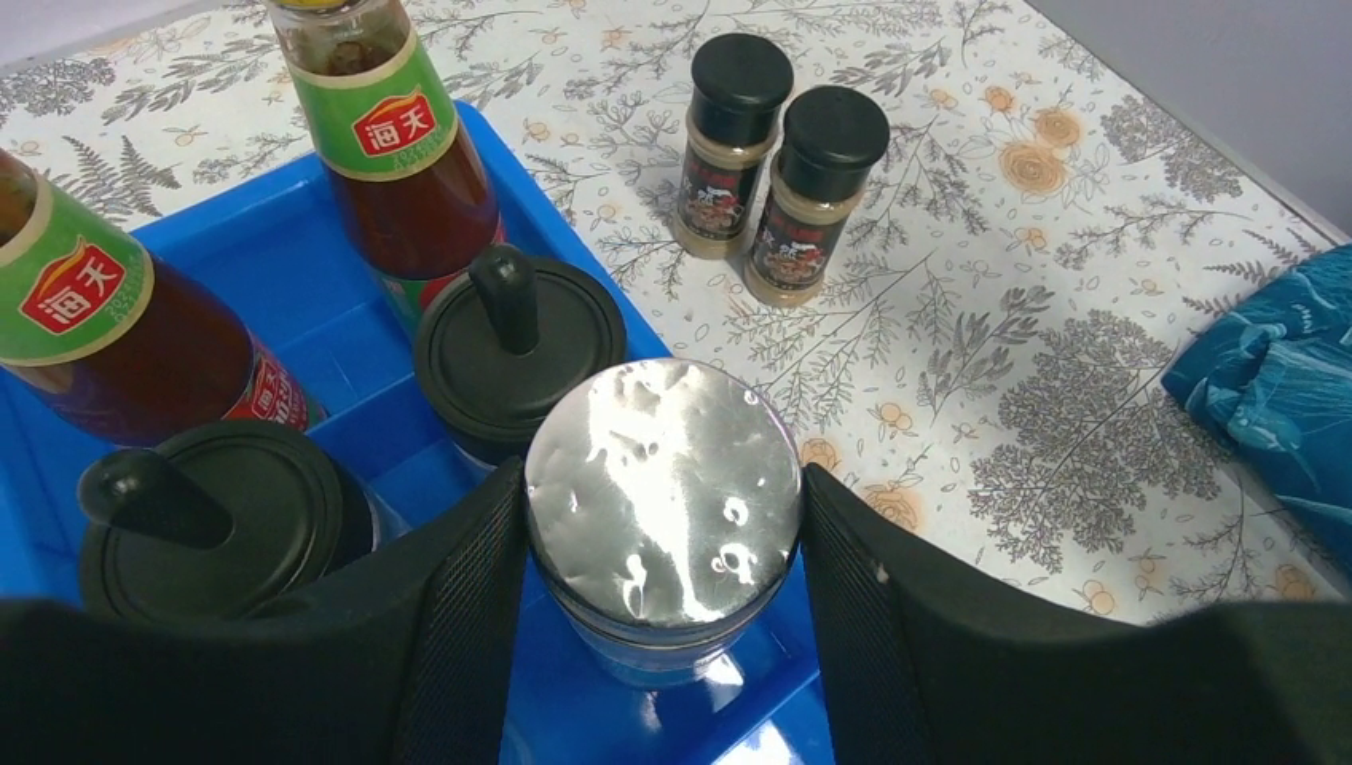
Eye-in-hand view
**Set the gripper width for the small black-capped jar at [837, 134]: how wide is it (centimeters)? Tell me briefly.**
Roughly 3.5 cm.

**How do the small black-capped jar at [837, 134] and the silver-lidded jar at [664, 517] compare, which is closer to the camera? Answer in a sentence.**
That's the silver-lidded jar.

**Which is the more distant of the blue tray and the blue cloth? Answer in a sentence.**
The blue cloth is the more distant one.

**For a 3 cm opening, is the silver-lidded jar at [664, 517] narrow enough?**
no

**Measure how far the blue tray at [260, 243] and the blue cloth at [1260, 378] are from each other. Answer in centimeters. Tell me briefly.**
43.9 cm or so.

